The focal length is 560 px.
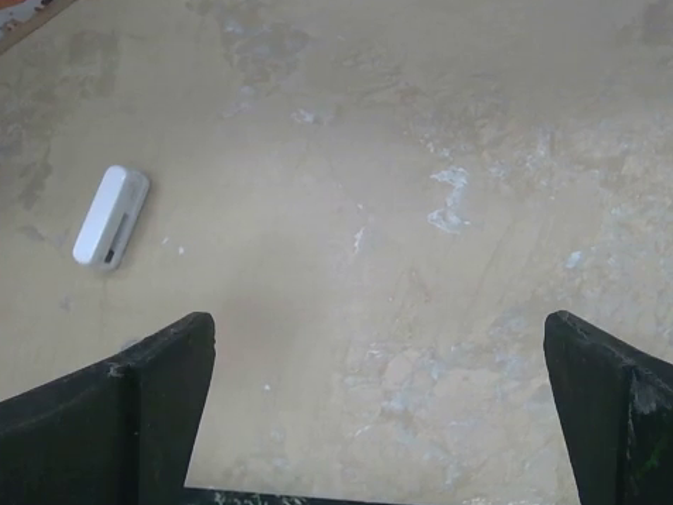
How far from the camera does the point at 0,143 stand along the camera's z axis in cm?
67.5

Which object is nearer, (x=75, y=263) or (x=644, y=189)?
(x=644, y=189)

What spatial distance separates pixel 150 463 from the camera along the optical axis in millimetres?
111

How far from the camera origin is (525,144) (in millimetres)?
467

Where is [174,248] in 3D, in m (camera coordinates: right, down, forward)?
(-0.163, -0.003, 0.577)

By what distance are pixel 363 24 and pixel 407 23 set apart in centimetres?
4.3

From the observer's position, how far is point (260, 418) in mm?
523

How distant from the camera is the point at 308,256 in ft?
1.722

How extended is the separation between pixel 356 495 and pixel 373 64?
1.297 ft

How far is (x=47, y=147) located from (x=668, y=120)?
24.97 inches

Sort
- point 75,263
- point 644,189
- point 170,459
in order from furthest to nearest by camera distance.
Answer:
point 75,263 → point 644,189 → point 170,459

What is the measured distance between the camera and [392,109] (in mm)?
513

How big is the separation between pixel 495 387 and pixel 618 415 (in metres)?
0.373

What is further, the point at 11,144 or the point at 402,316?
the point at 11,144

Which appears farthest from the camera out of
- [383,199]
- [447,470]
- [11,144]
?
[11,144]

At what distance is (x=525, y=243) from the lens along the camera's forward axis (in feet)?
1.501

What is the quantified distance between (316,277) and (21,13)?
469 millimetres

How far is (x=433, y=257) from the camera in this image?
484 mm

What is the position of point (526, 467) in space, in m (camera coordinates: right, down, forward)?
(0.155, 0.176, 0.437)

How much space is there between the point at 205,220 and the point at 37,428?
1.645ft

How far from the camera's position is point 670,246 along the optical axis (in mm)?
418

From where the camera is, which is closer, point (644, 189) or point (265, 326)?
point (644, 189)

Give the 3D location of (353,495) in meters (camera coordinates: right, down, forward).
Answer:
(0.015, 0.215, 0.484)
